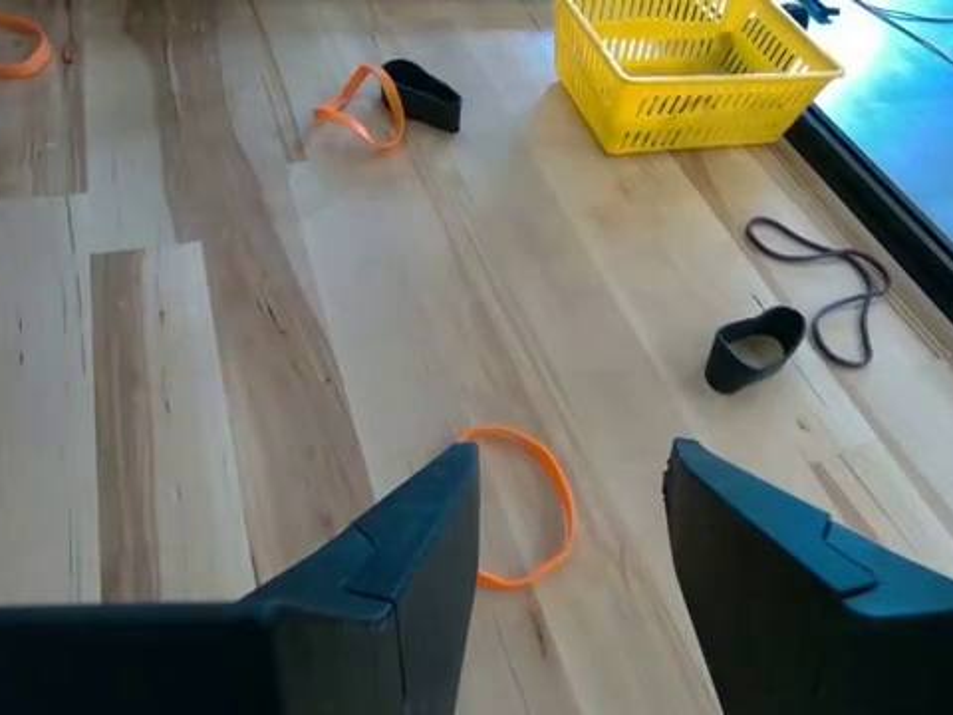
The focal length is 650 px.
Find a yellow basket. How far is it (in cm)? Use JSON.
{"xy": [681, 96], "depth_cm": 35.1}
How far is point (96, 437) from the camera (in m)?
0.227
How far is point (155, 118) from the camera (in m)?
0.329
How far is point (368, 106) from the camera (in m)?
0.364
